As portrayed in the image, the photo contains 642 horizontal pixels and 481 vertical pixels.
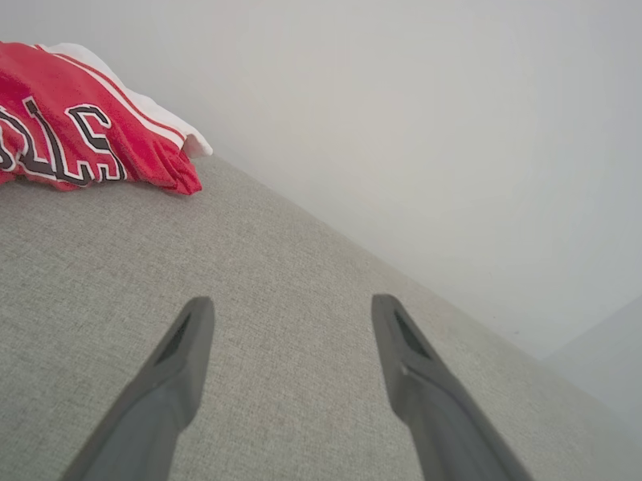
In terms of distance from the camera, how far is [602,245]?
2.171 ft

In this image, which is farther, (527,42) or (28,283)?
(527,42)

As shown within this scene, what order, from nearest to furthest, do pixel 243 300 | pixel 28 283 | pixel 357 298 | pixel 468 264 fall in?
pixel 28 283 → pixel 243 300 → pixel 357 298 → pixel 468 264

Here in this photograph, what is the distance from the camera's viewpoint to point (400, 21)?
1.561 feet

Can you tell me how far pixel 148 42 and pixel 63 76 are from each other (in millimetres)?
271

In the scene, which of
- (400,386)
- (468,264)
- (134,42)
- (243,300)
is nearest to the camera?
(400,386)

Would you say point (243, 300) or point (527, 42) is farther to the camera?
point (527, 42)

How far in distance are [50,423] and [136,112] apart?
221mm

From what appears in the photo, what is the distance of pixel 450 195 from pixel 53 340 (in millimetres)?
549

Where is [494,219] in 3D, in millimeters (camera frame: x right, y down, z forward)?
(271, -32, 630)

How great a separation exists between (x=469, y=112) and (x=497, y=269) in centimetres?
28.2

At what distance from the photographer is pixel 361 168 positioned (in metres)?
0.578

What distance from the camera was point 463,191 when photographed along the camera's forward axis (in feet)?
1.979

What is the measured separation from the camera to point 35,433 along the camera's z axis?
14.9 centimetres

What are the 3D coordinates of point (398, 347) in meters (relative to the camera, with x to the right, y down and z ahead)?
(0.016, 0.022, 0.081)

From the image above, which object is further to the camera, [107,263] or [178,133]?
[178,133]

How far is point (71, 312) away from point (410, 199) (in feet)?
1.653

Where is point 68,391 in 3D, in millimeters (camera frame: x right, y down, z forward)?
(-112, 67, 165)

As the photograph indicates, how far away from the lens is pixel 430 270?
0.680 metres

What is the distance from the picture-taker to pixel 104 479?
0.056 meters

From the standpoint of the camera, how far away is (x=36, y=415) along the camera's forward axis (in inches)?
6.03

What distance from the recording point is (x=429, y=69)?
19.99 inches

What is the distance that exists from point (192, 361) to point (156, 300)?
0.159 m
